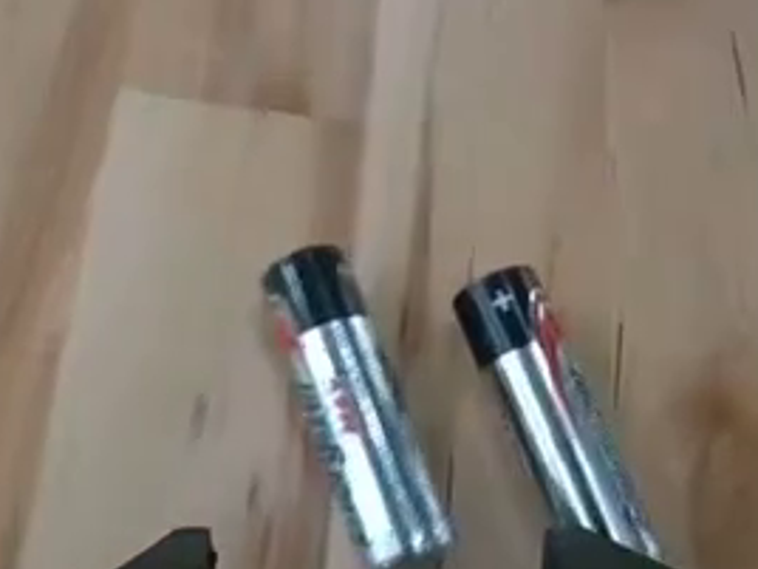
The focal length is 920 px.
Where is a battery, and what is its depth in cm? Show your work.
Location: (343, 380)
Edge pixels: (291, 253), (413, 561)
Apparent size = sqrt((413 - 291)^2 + (561 - 253)^2) = 331 px
Real size ≈ 4.9 cm
Depth = focal length * real size / apparent size = 920 * 4.9 / 331 = 13.6 cm
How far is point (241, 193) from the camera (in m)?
0.155
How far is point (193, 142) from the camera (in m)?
0.157
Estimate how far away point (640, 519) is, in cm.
13.4
